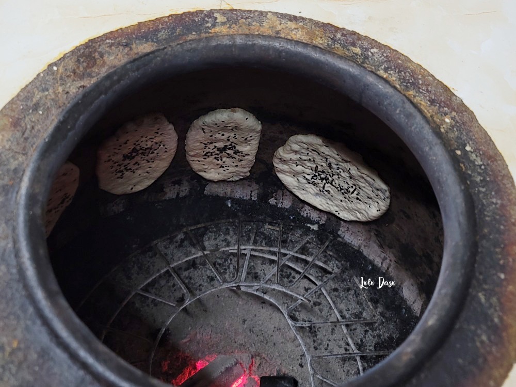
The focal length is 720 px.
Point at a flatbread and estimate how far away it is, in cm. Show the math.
Location: (331, 178)
Edge pixels: (277, 149), (387, 208)
Size in the image = √((387 - 277)² + (208 - 149)²) = 125 px
Physical size ≈ 21.0 cm
Distance = focal length · physical size / size in the image = 720 · 21.0 / 125 = 121.0 cm
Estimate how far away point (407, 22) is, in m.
1.025
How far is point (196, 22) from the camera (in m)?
0.999
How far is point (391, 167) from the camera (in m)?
1.154
